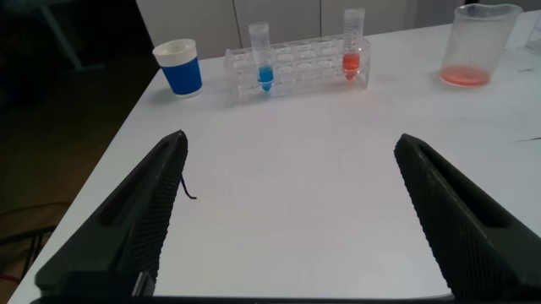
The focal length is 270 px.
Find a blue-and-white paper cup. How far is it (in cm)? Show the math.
Position in the image: (175, 53)
Edge pixels: (172, 40), (182, 97)
Span in the image = sqrt((182 - 172)^2 + (97 - 40)^2) = 58 px
Physical span ≈ 10.6 cm
Distance = focal length * physical span / span in the image = 270 * 10.6 / 58 = 49.3 cm
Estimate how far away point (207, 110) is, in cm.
48.5
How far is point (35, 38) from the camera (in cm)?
257.1
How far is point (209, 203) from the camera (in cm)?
32.3
